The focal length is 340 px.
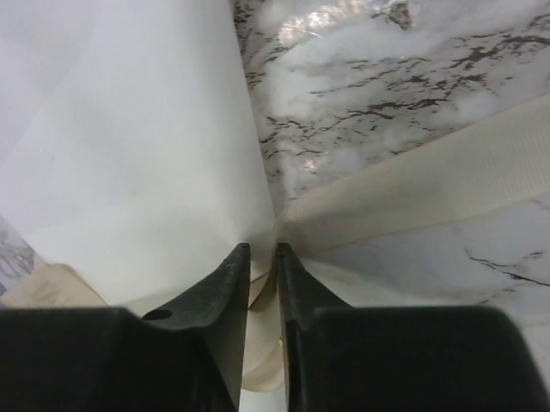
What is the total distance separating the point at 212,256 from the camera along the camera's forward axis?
0.553 ft

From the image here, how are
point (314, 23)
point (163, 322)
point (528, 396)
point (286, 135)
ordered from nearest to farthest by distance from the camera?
1. point (528, 396)
2. point (163, 322)
3. point (314, 23)
4. point (286, 135)

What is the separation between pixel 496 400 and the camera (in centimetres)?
2.9

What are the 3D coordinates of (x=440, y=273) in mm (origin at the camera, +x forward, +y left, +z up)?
(120, -58, -24)

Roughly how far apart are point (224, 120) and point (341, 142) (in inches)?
1.79

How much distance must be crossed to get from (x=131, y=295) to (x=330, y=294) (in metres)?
0.162

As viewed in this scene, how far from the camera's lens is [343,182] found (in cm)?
12.2

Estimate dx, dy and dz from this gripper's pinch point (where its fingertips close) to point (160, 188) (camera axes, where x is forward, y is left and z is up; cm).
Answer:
(0.7, 4.8, 2.9)

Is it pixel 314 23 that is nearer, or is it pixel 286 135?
pixel 314 23

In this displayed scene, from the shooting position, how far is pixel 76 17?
125 mm

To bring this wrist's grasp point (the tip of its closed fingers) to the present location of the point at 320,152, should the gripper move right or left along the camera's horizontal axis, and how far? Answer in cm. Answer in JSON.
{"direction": "right", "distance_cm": 2.2}

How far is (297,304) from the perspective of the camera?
0.266 feet

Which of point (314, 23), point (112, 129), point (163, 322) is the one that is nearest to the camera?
point (163, 322)

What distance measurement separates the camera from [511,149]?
3.56 inches

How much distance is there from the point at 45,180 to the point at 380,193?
168mm

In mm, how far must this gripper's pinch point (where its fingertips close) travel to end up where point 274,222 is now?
14

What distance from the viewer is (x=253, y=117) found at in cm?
12.8

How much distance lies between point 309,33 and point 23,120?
0.471 feet

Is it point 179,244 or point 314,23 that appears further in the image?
point 179,244

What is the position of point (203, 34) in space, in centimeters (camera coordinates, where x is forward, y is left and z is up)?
(11.4, 2.5, 5.9)

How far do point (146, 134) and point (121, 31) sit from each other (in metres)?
0.039

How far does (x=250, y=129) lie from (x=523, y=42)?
0.282 ft

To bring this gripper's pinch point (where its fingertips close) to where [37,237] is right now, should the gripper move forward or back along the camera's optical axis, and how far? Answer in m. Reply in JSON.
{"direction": "forward", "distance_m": 0.051}

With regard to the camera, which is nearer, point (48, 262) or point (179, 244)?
point (179, 244)

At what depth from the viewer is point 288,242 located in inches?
5.96

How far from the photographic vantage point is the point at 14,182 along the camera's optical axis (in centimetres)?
18.2

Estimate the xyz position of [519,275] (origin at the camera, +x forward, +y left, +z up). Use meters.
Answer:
(0.106, -0.077, -0.022)
